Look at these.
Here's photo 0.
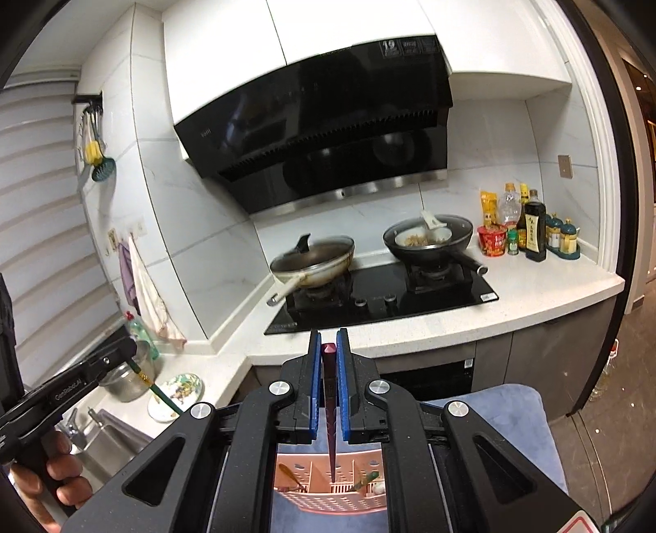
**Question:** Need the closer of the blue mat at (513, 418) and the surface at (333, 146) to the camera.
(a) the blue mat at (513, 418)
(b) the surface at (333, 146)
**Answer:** a

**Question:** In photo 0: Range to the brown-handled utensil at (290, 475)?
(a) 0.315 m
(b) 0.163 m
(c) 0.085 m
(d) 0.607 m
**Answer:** a

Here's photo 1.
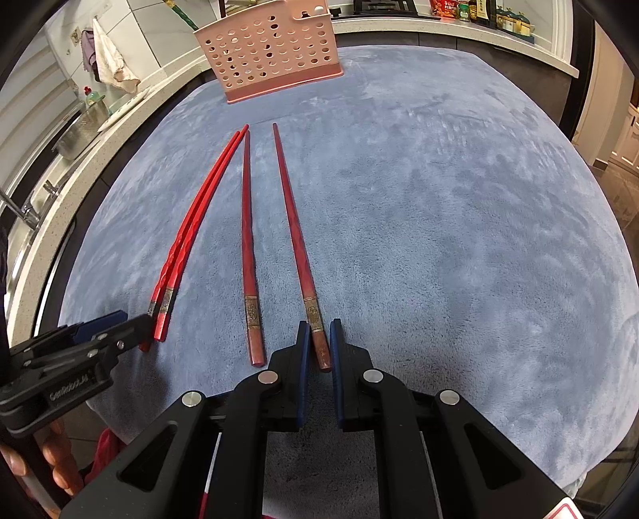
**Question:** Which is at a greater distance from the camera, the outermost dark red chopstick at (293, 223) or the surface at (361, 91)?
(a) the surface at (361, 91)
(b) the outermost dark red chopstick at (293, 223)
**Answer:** a

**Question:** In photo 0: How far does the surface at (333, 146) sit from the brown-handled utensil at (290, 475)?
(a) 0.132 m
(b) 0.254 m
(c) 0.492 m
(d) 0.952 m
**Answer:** d

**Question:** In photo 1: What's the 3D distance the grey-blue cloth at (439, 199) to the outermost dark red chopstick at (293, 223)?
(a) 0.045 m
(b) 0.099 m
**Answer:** b

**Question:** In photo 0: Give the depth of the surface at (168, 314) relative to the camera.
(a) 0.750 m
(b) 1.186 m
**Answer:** a

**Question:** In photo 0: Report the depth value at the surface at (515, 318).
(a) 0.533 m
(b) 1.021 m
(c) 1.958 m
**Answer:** a

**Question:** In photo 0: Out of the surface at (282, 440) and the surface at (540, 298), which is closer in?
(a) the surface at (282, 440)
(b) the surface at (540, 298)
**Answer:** a

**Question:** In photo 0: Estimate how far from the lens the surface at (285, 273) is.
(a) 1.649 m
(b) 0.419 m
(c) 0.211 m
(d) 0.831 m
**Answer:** d

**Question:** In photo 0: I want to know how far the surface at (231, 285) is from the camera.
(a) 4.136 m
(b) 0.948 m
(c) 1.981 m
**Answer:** b

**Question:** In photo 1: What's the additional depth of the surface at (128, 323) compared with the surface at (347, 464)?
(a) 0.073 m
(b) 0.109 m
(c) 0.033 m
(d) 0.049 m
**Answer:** c

